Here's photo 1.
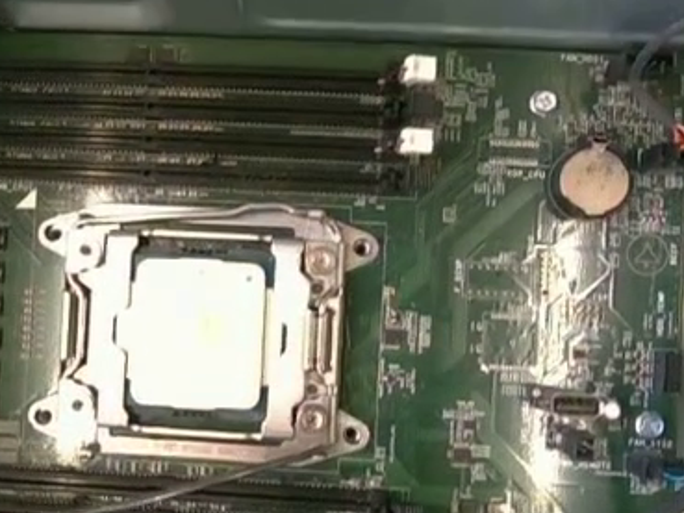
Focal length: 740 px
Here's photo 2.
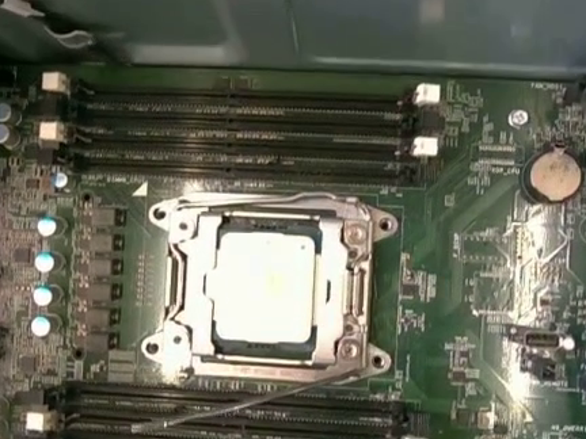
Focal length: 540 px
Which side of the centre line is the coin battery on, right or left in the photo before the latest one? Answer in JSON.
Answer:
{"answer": "right"}
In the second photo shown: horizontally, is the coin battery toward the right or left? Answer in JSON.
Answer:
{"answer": "right"}
